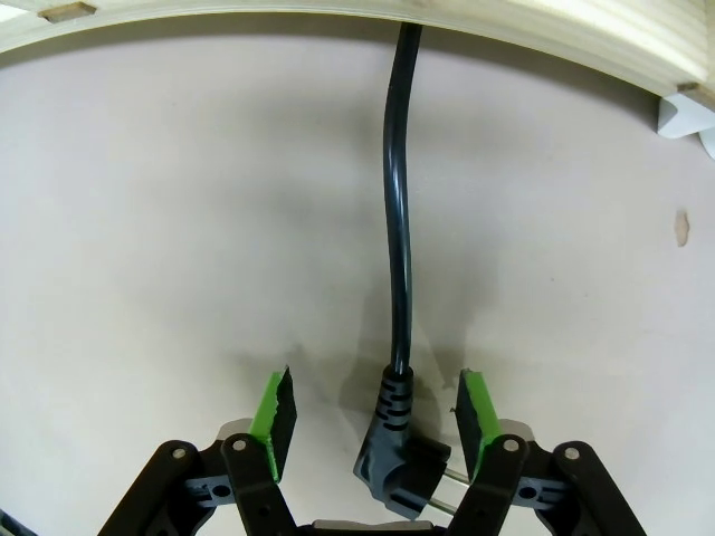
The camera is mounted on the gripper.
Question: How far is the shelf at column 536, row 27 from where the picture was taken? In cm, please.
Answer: 7.5 cm

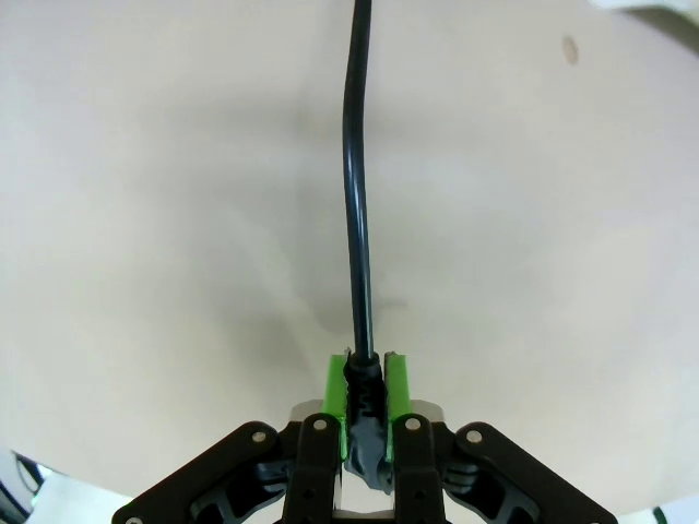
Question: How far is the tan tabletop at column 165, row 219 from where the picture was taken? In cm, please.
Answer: 18.8 cm

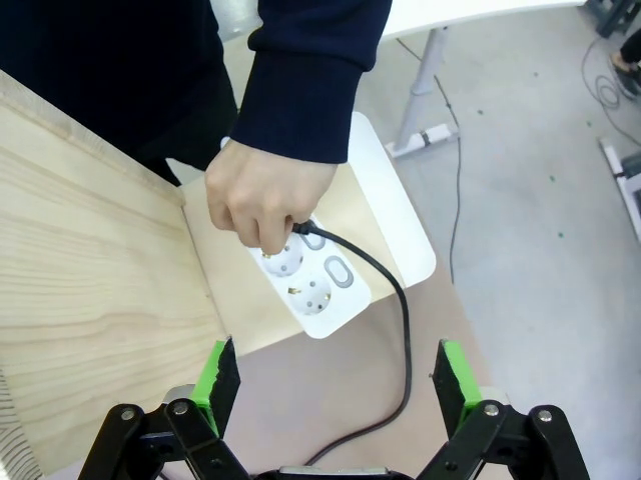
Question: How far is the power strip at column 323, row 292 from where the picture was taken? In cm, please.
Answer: 31.9 cm

